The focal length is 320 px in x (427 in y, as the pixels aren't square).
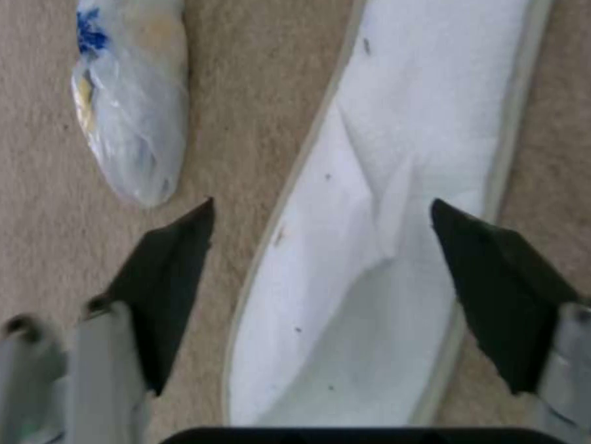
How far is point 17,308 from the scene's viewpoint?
32.4cm

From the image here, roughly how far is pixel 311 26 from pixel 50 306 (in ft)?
0.983

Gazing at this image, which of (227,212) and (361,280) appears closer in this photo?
(361,280)

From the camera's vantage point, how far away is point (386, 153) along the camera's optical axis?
150 millimetres

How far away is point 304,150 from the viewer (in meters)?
0.176

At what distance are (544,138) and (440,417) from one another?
0.098m

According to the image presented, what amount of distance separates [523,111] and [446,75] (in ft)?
0.107

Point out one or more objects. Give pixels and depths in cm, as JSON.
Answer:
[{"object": "crushed bottle", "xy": [129, 94], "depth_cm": 18.9}]

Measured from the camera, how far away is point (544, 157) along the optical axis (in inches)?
4.93

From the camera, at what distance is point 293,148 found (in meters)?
0.179

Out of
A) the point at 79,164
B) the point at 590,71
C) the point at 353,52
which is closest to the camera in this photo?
the point at 590,71

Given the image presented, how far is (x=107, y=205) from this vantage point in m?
0.260

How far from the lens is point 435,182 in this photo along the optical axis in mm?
140

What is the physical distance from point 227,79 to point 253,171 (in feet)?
0.169

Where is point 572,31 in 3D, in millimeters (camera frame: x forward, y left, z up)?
(123, -109, 56)

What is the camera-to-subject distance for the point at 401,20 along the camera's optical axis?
0.149 meters

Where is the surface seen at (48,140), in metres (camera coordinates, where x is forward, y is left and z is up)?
(0.312, 0.244, 0.061)

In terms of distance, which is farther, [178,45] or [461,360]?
[178,45]
